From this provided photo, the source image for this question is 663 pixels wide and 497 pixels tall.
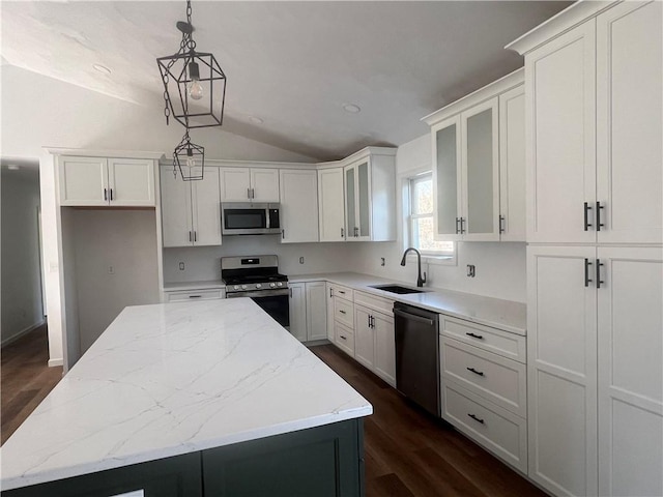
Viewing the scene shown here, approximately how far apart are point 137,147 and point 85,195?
0.99 metres

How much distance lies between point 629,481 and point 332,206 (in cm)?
382

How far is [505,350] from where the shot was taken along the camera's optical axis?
215cm

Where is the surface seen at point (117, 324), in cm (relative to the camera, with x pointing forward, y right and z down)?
(217, -125, 44)

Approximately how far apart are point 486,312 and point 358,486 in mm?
1655

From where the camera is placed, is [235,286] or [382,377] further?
[235,286]

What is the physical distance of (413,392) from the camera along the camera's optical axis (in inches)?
116

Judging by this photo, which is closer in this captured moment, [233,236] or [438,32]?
[438,32]

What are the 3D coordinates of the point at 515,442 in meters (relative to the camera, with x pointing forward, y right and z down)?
(2.10, 1.04, 1.10)

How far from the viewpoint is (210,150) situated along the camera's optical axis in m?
4.87

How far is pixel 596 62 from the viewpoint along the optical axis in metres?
1.59

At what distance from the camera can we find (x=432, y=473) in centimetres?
220

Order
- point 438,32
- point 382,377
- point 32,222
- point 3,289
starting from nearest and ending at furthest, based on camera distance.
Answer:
point 438,32, point 382,377, point 3,289, point 32,222

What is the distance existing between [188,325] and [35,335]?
526cm

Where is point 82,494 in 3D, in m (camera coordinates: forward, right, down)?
(0.86, -0.58, 0.57)

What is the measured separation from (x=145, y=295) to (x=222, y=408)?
13.8 feet

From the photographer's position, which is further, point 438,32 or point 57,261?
point 57,261

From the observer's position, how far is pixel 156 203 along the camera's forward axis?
4109 mm

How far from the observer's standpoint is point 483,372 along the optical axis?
2.30m

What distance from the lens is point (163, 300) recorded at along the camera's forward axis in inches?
164

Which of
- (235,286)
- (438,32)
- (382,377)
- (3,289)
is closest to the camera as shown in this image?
(438,32)

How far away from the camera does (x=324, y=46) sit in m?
2.55

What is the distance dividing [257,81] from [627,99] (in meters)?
2.72
